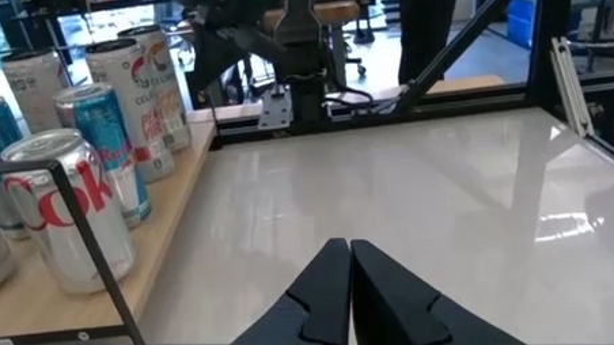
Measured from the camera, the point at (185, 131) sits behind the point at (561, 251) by 7.3 inches.
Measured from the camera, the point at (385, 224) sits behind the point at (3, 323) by 5.6 inches.
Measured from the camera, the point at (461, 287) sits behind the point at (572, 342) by 2.4 inches.
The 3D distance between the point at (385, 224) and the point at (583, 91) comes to 17.3 inches.
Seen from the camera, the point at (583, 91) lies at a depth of 26.7 inches.
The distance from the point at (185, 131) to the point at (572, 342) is 19.1 inches.
